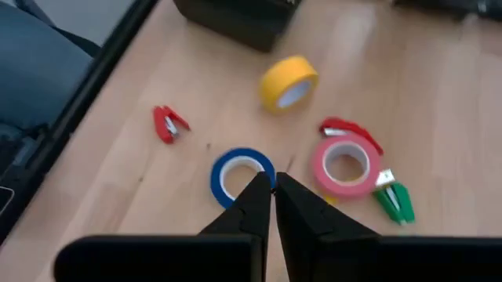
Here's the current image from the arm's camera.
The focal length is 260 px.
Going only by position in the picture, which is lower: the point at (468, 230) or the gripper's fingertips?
The point at (468, 230)
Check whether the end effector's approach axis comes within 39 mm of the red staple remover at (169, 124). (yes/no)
No
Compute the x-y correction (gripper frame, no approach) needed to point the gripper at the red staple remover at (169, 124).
Left 95 mm, then down 21 mm
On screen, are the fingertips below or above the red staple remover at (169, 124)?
Below
